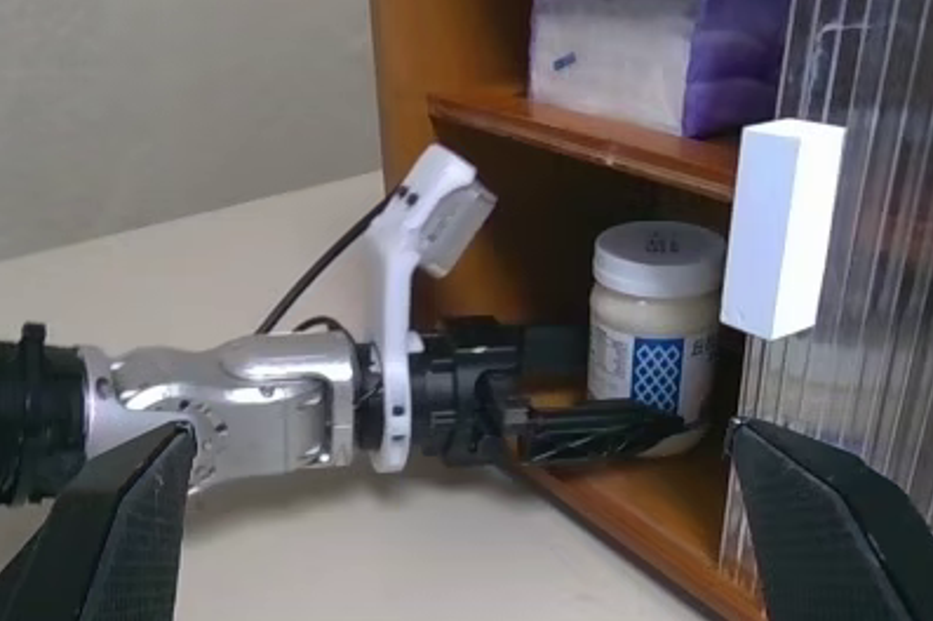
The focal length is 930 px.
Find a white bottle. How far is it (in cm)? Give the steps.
Pixel: (659, 271)
Edge pixels: (590, 332), (714, 343)
Span in the image = √((714 - 590)² + (343 - 332)²) = 124 px
Real span ≈ 4.9 cm
Distance from the camera = focal length · real span / span in the image = 930 · 4.9 / 124 = 36.8 cm
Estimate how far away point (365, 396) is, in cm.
37.2
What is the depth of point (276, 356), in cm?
36.4
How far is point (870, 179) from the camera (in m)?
0.238
